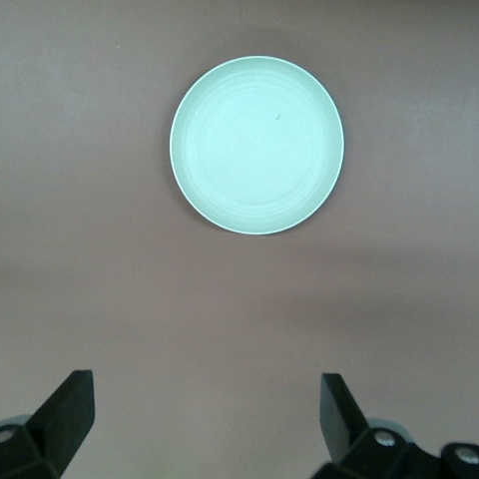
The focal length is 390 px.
Check whether the mint green plate seen at x=256, y=142 sits less than 20 centimetres away from the jaw tips. Return a boolean.

false

